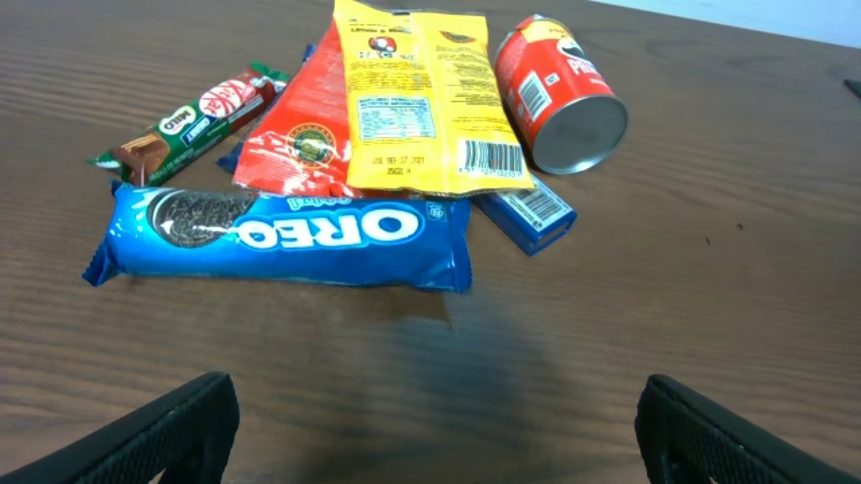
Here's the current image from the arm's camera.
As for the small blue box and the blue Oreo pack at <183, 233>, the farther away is the small blue box.
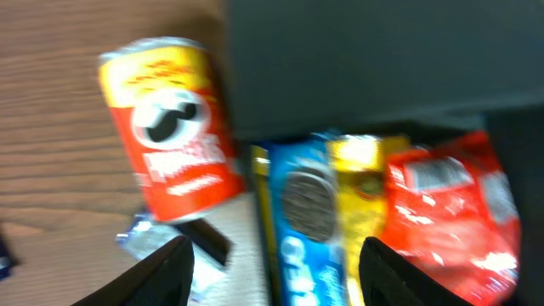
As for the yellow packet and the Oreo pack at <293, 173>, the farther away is the yellow packet.
